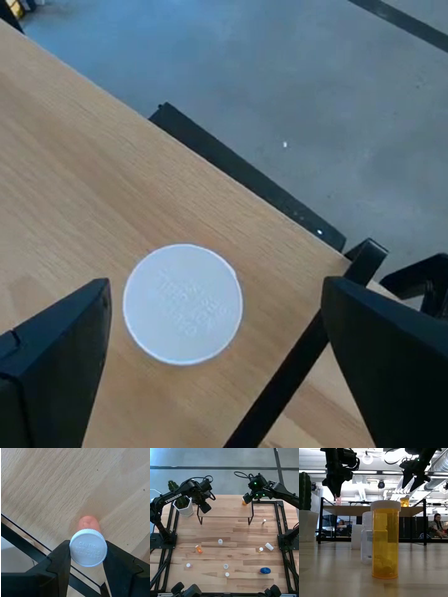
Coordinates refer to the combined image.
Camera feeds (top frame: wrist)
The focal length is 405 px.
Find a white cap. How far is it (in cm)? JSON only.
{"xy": [182, 305], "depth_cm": 14.9}
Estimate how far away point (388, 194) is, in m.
1.314
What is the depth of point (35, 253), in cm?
22.6
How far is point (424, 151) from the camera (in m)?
1.360
